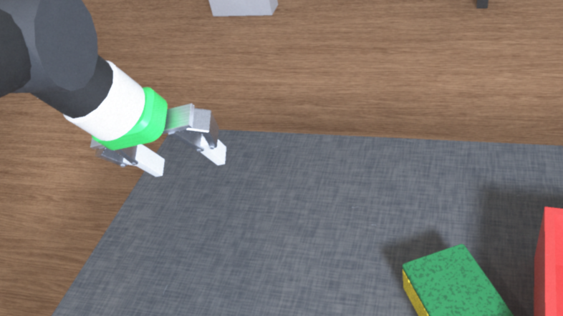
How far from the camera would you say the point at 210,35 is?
7.767ft

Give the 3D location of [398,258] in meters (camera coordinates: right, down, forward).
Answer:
(0.124, 0.106, 0.582)

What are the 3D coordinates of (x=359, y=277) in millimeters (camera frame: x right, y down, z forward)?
(81, 124, 573)

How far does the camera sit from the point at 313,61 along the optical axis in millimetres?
2071

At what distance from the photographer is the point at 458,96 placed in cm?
176.7

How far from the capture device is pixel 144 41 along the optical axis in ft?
7.97

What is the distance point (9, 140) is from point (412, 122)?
1434 mm

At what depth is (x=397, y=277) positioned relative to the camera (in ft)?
1.85

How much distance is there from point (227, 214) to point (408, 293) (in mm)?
242

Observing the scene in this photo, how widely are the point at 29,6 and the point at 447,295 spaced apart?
1.356 feet

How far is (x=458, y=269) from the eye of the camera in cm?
51.5

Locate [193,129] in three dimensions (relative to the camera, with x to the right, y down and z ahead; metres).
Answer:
(-0.083, -0.027, 0.520)

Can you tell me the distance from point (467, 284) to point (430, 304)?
4.0 centimetres

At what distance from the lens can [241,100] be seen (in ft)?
6.44

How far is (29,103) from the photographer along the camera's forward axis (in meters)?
2.20

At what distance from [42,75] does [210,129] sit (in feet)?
0.57

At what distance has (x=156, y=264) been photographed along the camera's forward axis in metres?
0.63
